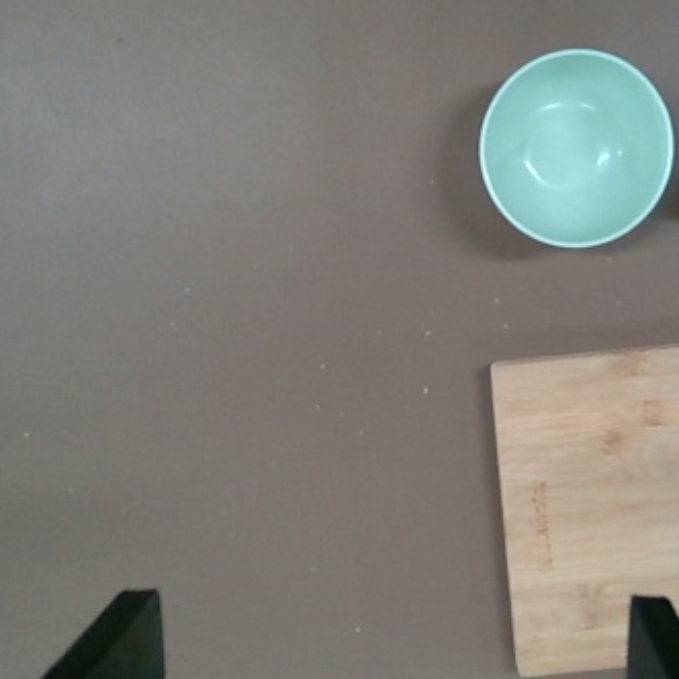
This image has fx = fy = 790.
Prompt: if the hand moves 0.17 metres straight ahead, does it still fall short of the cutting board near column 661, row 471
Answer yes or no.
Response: Yes

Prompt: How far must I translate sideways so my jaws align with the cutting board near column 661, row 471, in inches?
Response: Right by 6.3 inches

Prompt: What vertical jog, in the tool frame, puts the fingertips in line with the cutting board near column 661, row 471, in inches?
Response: Down by 3.5 inches

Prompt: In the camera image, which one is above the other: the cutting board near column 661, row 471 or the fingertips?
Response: The cutting board near column 661, row 471

